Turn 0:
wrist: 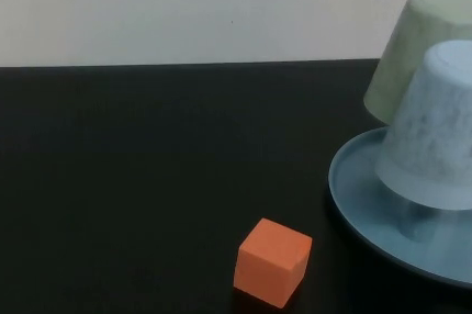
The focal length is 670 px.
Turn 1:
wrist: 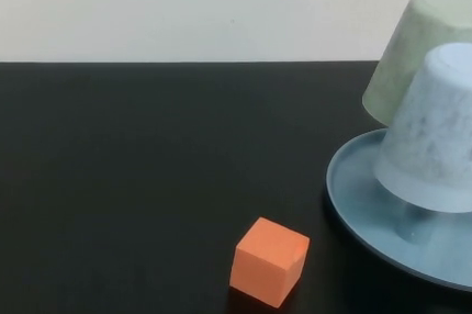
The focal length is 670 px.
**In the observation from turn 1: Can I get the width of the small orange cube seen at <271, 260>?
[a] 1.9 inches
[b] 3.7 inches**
[a] 1.9 inches

